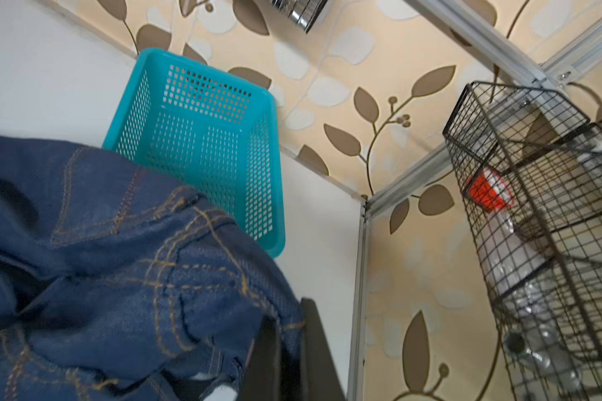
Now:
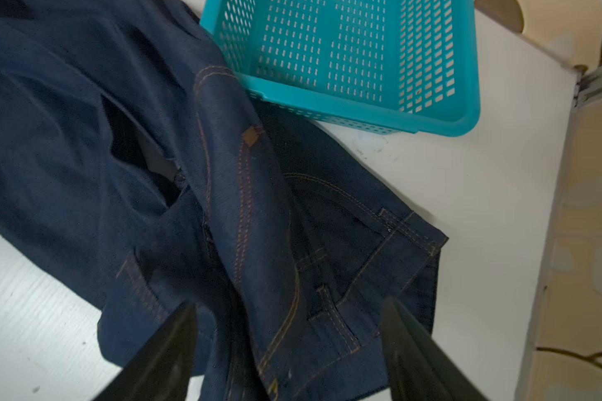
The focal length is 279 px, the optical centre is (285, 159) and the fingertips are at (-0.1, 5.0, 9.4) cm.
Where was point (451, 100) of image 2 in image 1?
[270, 233]
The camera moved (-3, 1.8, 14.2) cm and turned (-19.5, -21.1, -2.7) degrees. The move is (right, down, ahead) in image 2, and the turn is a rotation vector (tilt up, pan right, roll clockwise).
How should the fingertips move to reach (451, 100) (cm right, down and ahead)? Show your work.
Match in image 1: (270, 233)
Lens distortion: small
Corrected for the turn = (270, 233) rotated by (19.5, 21.1, 2.7) degrees = (374, 138)
Parallax in x = 374 − 451 = -77 px
Pixels from centre = 374 − 285 = 89 px
Depth = (focal length × move right − pixels from centre × move ahead) / parallax = (279 × (-3) − 89 × 14.2) / (-77) = (-837 − 1263.8) / (-77) = -2100.8 / (-77) = 27.3 cm
Right of the camera ≈ 16.2 cm
Down from the camera ≈ -5.5 cm
From the fingertips = (right, down, depth) − fingertips = (16.2, -5.5, 27.3) − (-0.1, 5.0, 9.4) = (16.3, -10.5, 17.9) cm
Is that point where the fingertips would close? no
